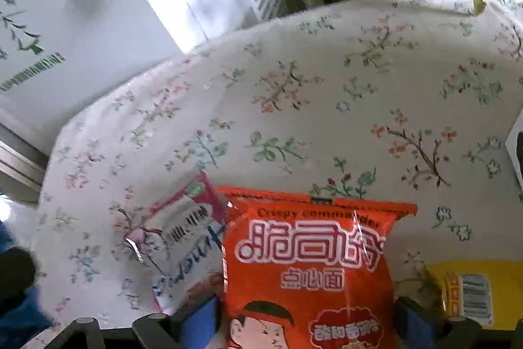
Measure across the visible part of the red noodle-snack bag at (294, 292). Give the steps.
Physical span ~ 6.8 cm
Edge pixels: (225, 286), (392, 301)
Apparent span = sqrt((392 - 225)**2 + (301 - 286)**2) = 168 px
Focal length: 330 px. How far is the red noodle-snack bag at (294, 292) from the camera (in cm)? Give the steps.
Depth = focal length * physical span / apparent span = 330 * 6.8 / 168 = 13.4 cm
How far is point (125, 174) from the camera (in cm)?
23.8
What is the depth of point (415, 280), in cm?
16.4
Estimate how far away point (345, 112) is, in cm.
21.3
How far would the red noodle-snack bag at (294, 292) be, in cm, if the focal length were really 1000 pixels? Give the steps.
Depth = focal length * physical span / apparent span = 1000 * 6.8 / 168 = 40.5 cm
